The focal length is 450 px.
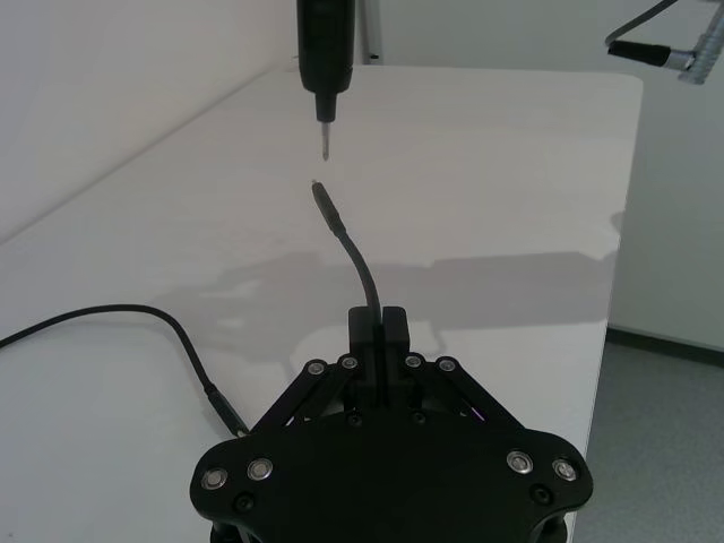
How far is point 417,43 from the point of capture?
767mm

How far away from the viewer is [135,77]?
0.49 meters

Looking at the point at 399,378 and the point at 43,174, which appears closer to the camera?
the point at 399,378

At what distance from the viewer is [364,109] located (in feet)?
1.90

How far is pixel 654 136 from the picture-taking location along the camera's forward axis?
2.462 ft

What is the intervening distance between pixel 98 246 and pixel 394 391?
0.33 metres

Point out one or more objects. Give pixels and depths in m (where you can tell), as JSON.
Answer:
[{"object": "cable", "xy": [360, 266]}, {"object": "white table", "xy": [509, 170], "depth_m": 0.415}]

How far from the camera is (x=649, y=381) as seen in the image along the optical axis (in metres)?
0.97

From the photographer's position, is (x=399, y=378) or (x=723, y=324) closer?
(x=399, y=378)

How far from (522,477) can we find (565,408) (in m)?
0.15

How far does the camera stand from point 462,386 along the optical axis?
142mm

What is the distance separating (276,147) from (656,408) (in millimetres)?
919

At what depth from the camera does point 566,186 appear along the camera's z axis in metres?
0.38

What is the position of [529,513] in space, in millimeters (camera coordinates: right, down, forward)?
(35, 49, 90)

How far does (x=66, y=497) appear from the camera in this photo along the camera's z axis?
0.21m

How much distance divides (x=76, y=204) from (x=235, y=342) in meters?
0.27

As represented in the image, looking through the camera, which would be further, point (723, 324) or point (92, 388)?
point (723, 324)

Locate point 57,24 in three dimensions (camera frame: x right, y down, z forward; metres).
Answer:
(-0.277, -0.227, 0.402)
